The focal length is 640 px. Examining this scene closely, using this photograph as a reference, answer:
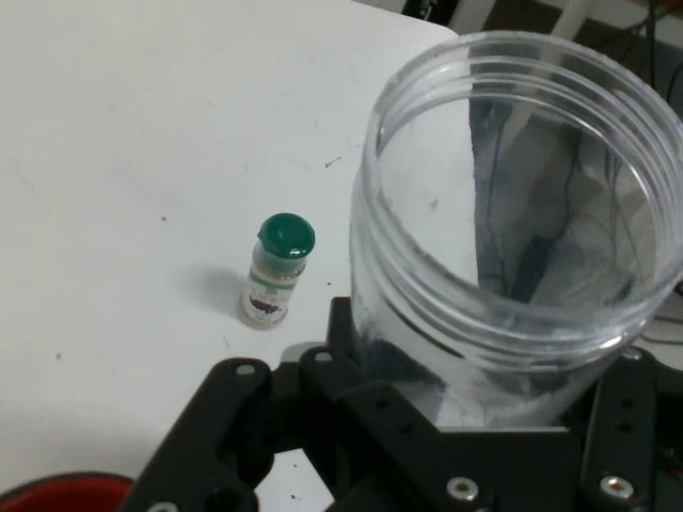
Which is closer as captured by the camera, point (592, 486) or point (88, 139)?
point (592, 486)

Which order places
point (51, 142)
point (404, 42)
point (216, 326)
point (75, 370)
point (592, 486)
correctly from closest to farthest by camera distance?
point (592, 486) → point (75, 370) → point (216, 326) → point (51, 142) → point (404, 42)

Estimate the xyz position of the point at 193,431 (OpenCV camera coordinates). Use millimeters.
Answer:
(-27, 32, 118)

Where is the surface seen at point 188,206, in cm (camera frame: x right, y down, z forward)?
(-12.9, -4.1, 54.5)

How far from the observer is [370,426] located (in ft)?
0.364

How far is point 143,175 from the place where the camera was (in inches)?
21.66

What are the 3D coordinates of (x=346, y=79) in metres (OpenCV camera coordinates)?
(0.005, -0.187, 0.686)

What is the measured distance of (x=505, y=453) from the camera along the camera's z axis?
0.367ft

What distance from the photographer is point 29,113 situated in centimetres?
55.7

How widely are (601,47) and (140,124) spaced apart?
1.000 m

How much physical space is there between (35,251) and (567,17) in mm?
981

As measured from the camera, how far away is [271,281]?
17.43 inches

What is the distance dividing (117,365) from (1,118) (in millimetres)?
249

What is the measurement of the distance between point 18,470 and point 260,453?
1.097 feet

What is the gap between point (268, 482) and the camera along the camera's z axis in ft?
1.429

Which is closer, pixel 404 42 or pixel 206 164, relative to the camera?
pixel 206 164

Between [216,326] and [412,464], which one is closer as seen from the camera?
[412,464]

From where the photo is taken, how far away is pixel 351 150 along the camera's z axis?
628mm

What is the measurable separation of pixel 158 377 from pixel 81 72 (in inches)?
12.22

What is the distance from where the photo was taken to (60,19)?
62.8cm

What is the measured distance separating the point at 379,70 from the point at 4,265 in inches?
16.71

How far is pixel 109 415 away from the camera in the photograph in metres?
0.436

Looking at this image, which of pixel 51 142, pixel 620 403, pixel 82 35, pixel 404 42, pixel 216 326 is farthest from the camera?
pixel 404 42
